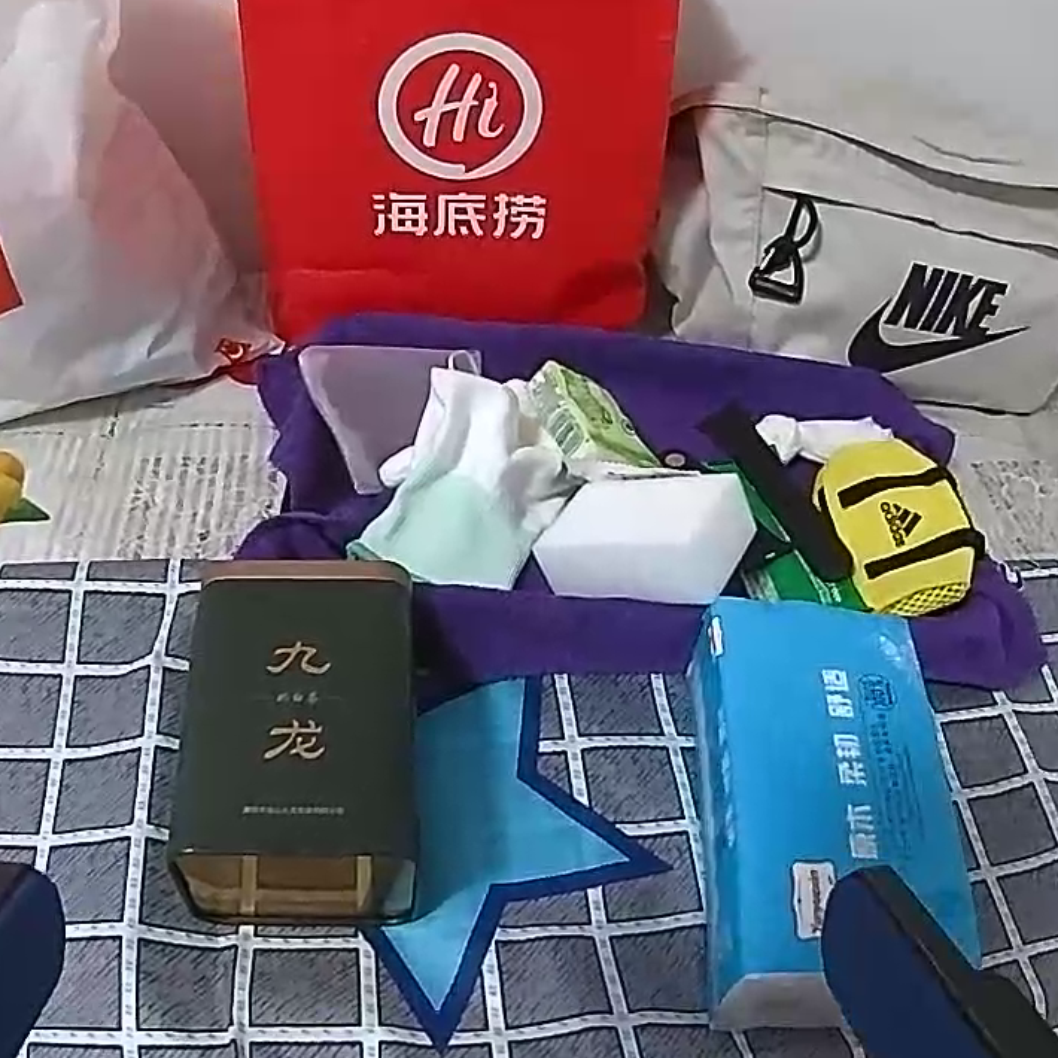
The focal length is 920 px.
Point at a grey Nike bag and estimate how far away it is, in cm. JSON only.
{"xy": [869, 225], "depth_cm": 46.0}
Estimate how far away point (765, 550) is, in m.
0.417
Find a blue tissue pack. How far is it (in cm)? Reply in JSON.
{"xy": [818, 736], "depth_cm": 29.9}
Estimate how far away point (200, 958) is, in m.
0.298
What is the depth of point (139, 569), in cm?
39.4
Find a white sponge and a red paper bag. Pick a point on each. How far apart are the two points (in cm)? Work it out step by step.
White sponge: at (669, 541), depth ≈ 34.7 cm
Red paper bag: at (455, 57), depth ≈ 40.4 cm
Offset across the image ≈ 26.7 cm
Depth offset = 40.4 − 34.7 = 5.7 cm
Distance = √(offset across the image² + depth offset²) = √(26.7² + 5.7²) = 27.3 cm
